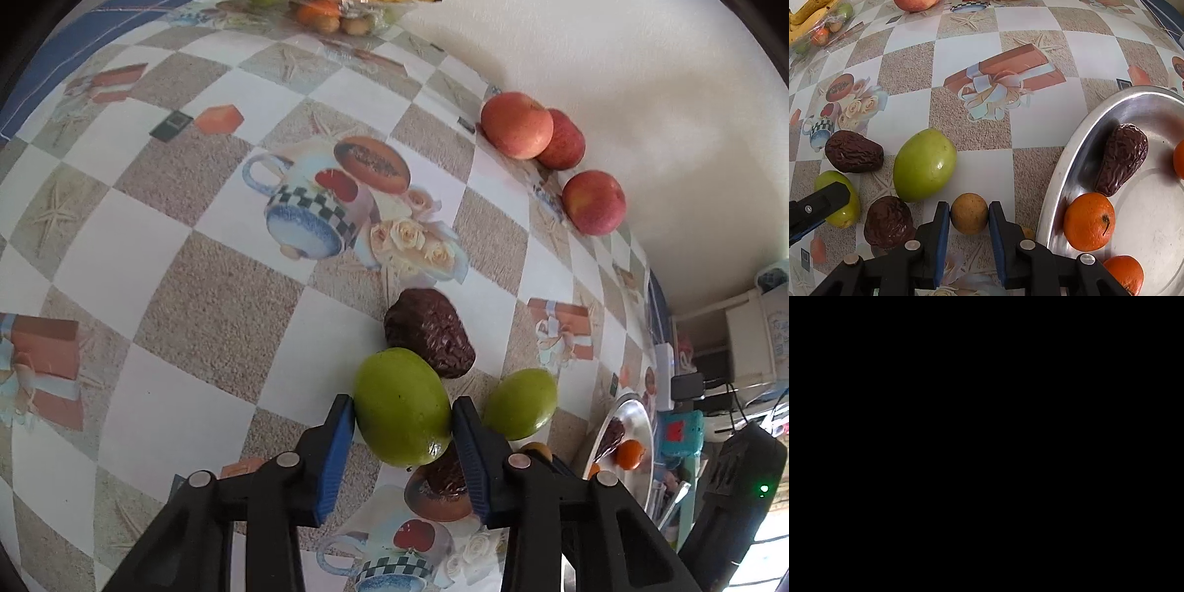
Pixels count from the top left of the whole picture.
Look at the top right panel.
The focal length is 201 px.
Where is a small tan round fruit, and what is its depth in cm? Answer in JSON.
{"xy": [969, 213], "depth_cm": 11.2}
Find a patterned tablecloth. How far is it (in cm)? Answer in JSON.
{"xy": [1000, 29], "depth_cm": 17.2}
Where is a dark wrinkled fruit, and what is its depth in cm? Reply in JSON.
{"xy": [1121, 158], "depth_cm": 10.1}
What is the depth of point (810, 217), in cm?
8.7
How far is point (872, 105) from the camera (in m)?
0.181
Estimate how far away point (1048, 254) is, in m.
0.069
